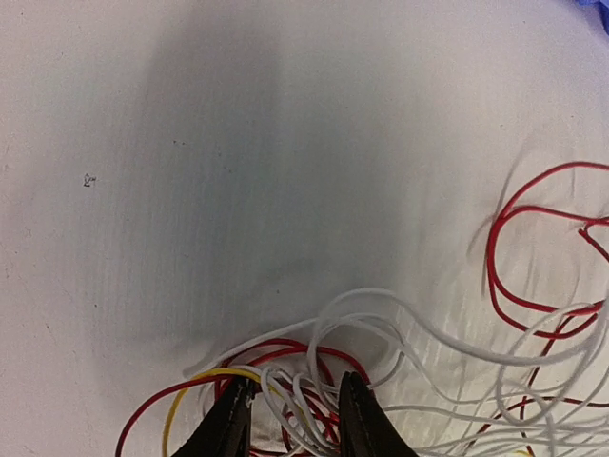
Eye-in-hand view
depth at the surface at (452, 241) ... 100 mm
the surface at (453, 311) distance to camera ... 101 mm
3D distance between the surface at (338, 116) and the surface at (505, 64) ... 75 mm
the surface at (453, 311) / the surface at (419, 419) distance ... 45 mm
the surface at (505, 64) distance to camera ... 97 mm
camera depth of the surface at (419, 419) ... 103 mm
